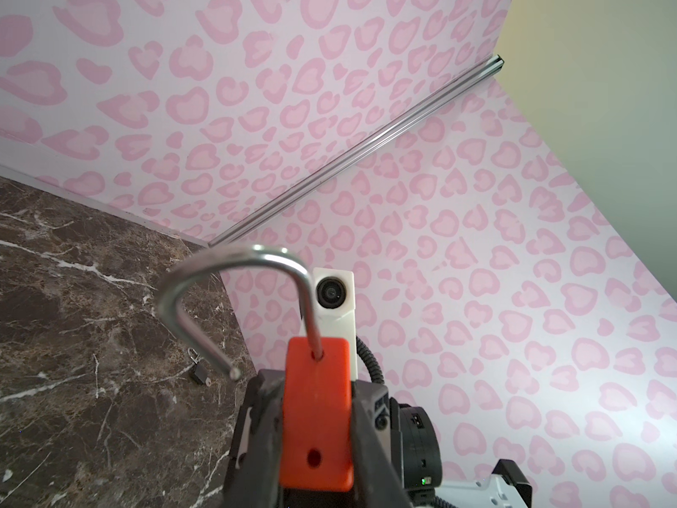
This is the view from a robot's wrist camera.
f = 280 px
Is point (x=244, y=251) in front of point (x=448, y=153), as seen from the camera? yes
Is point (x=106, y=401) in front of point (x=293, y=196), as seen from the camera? yes
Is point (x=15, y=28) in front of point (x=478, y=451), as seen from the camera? yes
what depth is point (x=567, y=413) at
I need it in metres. 0.689 m
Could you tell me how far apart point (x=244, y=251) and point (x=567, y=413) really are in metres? 0.888 m
